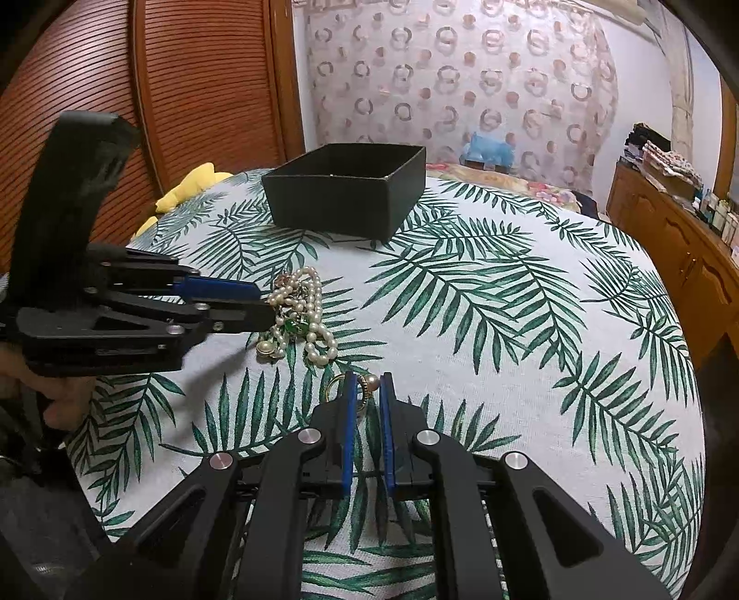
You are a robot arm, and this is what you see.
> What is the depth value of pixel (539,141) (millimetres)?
1436 millimetres.
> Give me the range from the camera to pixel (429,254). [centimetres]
21.9 centimetres.
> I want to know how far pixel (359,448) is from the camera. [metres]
0.119 metres.
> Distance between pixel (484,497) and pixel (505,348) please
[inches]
4.0 inches.
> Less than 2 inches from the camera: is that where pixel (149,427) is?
No.
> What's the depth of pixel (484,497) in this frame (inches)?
2.5 inches.
